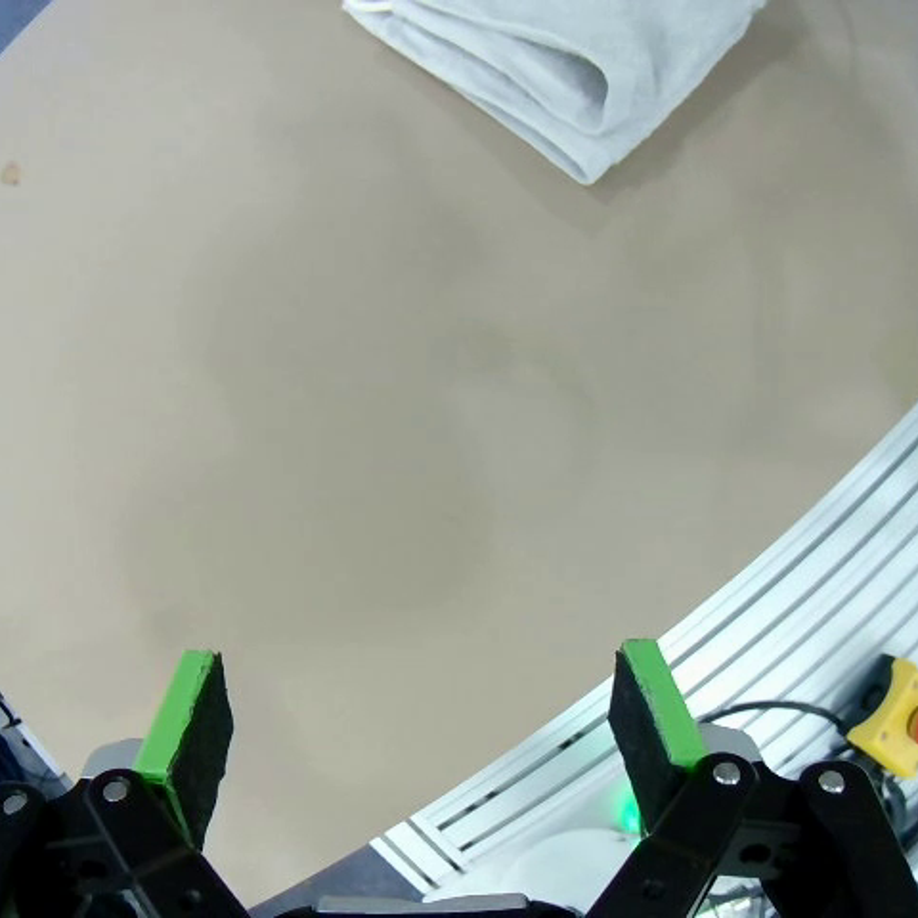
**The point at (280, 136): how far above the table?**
Its height is 0 millimeters.

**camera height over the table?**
It's 372 millimeters up.

